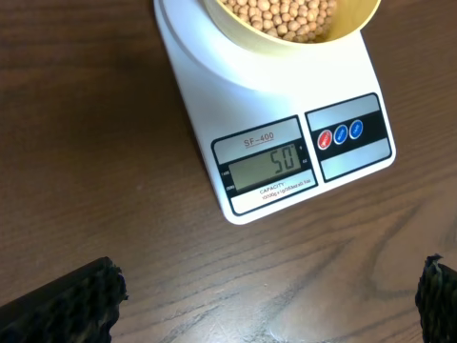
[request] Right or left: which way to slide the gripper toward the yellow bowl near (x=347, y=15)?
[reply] Right.
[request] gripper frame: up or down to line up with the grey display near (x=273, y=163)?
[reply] Down.
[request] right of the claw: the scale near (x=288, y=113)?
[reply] Yes.
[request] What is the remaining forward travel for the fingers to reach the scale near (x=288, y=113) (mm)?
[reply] Roughly 150mm.
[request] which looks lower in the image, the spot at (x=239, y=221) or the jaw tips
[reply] The jaw tips.
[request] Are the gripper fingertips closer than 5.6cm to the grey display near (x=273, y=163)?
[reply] No.
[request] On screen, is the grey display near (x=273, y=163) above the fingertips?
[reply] Yes.
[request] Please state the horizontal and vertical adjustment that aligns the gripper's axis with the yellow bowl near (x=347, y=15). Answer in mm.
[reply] 51mm right, 75mm up.
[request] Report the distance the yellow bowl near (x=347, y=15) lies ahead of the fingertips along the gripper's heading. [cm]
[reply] Roughly 16.0cm.
